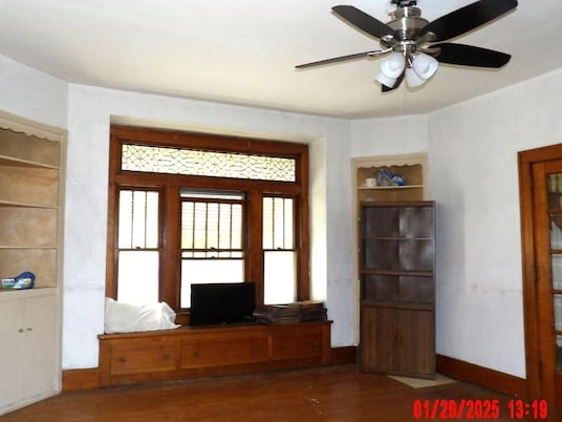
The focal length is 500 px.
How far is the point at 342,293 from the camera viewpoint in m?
5.82

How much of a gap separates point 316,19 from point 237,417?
302cm

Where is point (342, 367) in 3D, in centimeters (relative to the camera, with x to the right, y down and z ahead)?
(68, 174, 555)

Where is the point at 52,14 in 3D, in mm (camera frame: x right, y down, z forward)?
(-1508, -1300, 3280)

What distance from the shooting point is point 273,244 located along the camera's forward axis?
5970mm

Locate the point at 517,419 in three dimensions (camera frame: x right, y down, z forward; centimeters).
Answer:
(188, 165, 401)

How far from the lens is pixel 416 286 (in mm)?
5493

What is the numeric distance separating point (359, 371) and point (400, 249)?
140 centimetres

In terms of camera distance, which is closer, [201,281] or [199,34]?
[199,34]

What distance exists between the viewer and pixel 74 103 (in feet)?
15.5

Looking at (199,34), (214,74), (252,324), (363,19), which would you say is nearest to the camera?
(363,19)

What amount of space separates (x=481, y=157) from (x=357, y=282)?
6.40 feet

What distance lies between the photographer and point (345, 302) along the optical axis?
19.2 feet

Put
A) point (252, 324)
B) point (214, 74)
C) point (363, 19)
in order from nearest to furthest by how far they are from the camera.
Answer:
point (363, 19), point (214, 74), point (252, 324)

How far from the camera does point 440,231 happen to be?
546cm

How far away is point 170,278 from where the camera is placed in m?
5.35

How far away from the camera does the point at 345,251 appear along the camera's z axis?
19.2 feet

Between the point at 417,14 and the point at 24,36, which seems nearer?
the point at 417,14

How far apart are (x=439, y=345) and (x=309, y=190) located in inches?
89.9

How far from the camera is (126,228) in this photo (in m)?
5.24

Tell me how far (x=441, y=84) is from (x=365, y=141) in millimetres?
1395

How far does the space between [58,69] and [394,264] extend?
3918 millimetres

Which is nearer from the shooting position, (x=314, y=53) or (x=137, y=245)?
(x=314, y=53)
